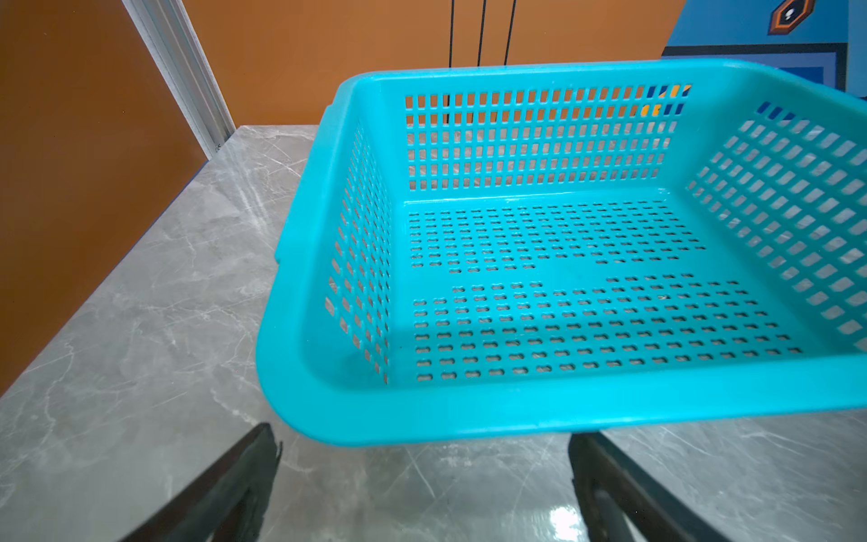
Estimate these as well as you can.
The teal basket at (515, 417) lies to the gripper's right.
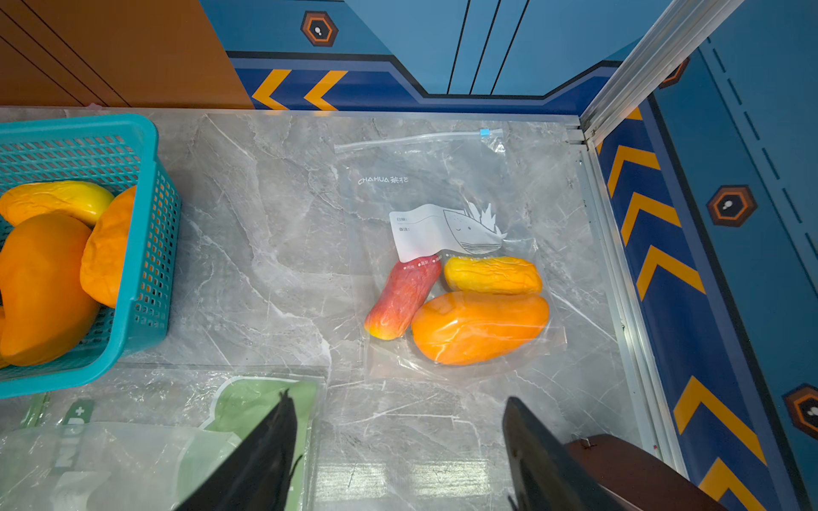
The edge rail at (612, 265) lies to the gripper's right.
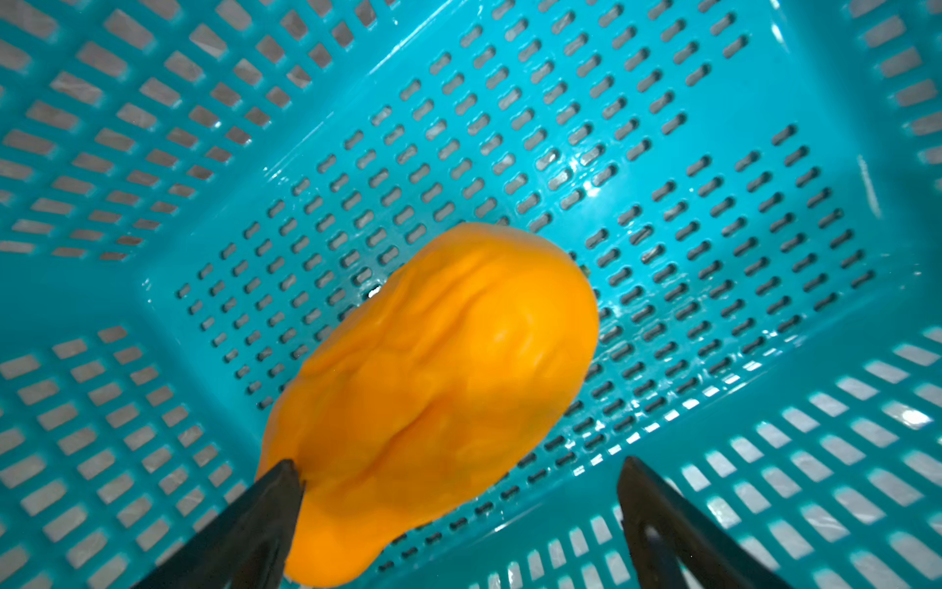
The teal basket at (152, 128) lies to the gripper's left.
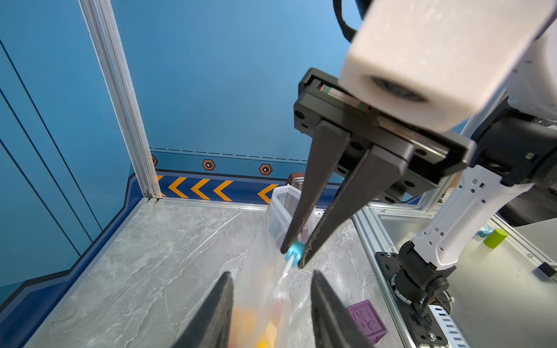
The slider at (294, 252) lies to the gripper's right.
